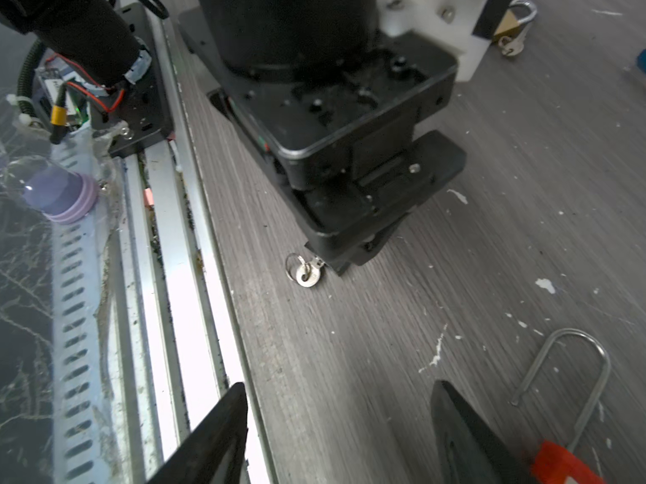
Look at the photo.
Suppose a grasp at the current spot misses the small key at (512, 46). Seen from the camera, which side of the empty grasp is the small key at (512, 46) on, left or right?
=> Right.
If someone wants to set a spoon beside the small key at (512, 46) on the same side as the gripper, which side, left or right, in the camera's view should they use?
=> Left.
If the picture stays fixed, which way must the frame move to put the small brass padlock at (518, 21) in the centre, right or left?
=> Right.
